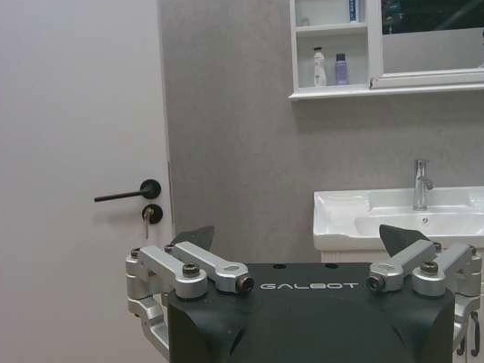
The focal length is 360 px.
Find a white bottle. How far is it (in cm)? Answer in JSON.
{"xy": [320, 81], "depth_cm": 67.8}
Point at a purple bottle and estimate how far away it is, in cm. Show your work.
Position in the image: (341, 68)
Edges: (339, 53), (342, 84)
Apparent size = √((342 - 339)² + (84 - 53)²) = 31 px
Actual size ≈ 5.8 cm
Depth = focal length × actual size / apparent size = 360 × 5.8 / 31 = 67.4 cm
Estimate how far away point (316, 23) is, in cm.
69.7
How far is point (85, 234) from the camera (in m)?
0.621
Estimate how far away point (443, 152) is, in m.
0.716
